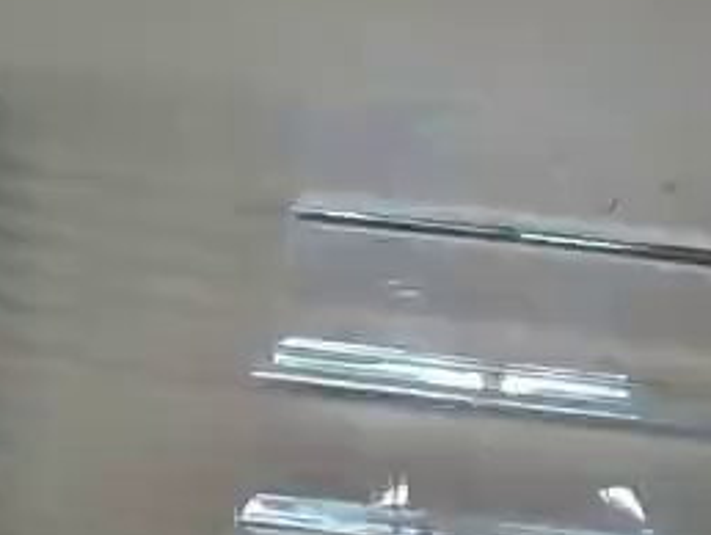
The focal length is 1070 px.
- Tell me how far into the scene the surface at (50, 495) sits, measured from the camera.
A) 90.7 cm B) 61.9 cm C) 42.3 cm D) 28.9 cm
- B
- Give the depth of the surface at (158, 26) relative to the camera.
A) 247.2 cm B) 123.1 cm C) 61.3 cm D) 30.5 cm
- C
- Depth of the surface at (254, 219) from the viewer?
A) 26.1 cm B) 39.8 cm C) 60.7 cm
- C
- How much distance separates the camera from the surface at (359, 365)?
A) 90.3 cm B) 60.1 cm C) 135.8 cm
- B
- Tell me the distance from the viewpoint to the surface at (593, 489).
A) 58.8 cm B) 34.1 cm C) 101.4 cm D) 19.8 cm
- A
